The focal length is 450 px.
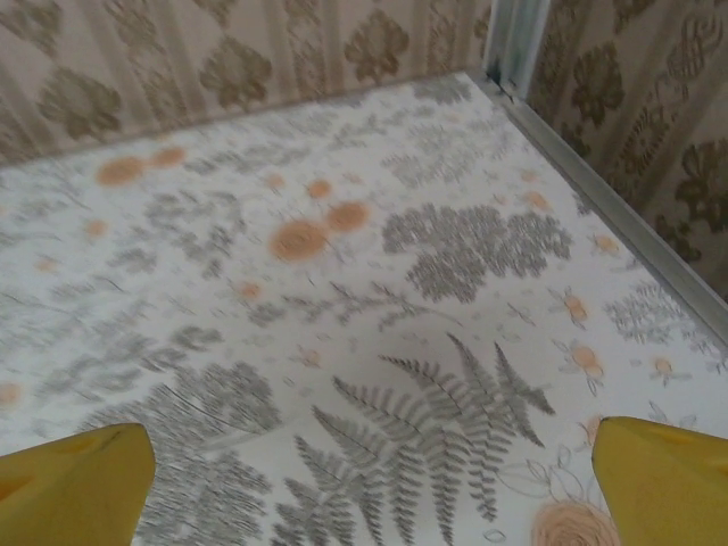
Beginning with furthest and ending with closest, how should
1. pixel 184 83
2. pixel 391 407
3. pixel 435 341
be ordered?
pixel 184 83
pixel 435 341
pixel 391 407

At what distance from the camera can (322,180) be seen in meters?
0.357

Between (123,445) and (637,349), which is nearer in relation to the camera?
(123,445)

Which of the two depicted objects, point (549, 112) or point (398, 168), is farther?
point (549, 112)

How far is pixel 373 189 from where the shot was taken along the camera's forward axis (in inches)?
13.69

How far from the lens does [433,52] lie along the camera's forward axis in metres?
0.469

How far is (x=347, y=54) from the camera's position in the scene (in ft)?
1.448

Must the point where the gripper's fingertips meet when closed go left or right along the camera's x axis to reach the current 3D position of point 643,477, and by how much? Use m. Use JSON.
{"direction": "right", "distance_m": 0.048}

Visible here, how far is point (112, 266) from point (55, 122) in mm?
197

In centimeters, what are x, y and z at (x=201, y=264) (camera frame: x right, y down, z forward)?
(-11.5, -0.6, 30.7)

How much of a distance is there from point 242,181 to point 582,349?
0.904ft

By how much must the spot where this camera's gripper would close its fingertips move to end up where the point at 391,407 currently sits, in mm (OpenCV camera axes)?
(12, 37, 146)

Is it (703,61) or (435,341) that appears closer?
(435,341)

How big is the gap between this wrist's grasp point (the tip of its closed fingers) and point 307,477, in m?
0.145

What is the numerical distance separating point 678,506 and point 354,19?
45.0cm

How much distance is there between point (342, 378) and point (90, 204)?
257mm

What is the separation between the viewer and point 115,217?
1.114 ft

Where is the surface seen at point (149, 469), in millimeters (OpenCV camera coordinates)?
(-47, 42, 94)

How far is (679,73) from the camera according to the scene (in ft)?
1.029

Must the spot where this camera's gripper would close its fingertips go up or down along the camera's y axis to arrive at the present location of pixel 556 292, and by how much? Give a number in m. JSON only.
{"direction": "up", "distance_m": 0.023}

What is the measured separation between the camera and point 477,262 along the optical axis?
0.298 m

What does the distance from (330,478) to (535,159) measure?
28.8cm

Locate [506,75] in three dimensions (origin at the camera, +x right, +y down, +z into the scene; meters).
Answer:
(0.152, -0.214, 0.480)

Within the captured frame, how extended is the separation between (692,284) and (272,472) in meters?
0.291

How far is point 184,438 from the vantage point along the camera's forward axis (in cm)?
23.3

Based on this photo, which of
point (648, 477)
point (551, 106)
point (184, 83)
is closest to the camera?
point (648, 477)

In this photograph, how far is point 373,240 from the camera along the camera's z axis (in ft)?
1.032
